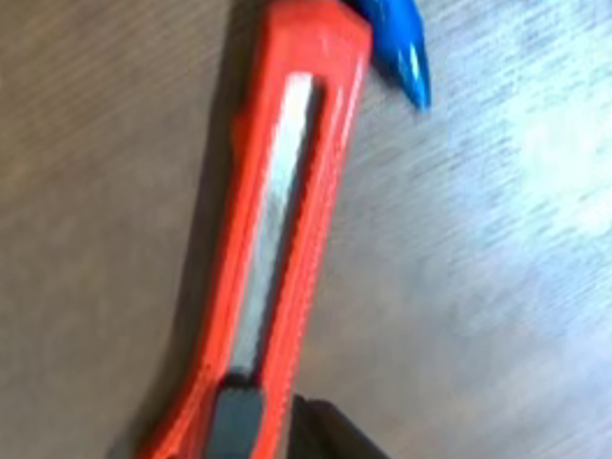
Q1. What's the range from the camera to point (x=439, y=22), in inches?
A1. 6.9 inches

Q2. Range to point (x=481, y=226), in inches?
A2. 8.0 inches

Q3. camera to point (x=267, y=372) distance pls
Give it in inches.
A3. 7.8 inches

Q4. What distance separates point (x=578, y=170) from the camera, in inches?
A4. 8.0 inches

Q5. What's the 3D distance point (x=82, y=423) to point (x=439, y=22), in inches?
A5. 5.4 inches

